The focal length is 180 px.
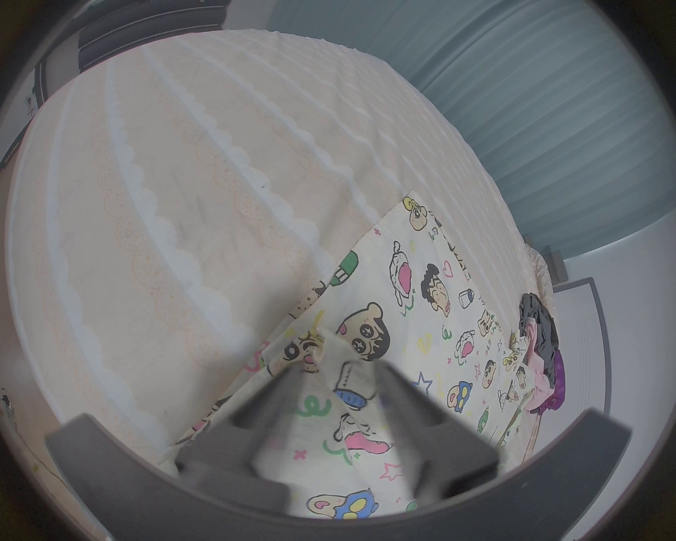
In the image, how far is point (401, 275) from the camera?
0.16 meters

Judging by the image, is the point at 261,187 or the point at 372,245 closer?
the point at 261,187

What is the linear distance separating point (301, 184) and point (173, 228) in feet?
0.33

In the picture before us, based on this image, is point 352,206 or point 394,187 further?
point 394,187

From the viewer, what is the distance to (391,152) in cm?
23.0

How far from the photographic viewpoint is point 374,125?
9.29 inches

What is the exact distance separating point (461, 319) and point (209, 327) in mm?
257

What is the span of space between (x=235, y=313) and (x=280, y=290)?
0.03 metres

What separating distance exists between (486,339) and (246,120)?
40.3 cm

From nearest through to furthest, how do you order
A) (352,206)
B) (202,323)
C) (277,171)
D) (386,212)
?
(202,323)
(277,171)
(352,206)
(386,212)

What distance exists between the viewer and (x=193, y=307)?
0.275ft

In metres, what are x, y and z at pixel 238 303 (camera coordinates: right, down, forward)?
(-0.058, 0.019, 0.097)

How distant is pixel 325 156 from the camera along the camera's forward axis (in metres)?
0.16

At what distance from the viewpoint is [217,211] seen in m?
0.10

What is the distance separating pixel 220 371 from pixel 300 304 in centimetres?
6.2

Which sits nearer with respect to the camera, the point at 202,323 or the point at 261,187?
the point at 202,323

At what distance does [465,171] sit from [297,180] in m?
0.57

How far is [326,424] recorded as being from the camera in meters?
0.09

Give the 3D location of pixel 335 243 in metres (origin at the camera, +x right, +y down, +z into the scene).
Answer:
(-0.002, -0.020, 0.140)

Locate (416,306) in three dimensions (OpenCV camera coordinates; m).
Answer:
(0.073, 0.034, 0.160)

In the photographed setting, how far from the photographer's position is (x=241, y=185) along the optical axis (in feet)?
0.38

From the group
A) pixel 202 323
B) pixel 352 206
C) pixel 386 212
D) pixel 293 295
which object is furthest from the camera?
pixel 386 212

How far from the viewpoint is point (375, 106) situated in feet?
0.90
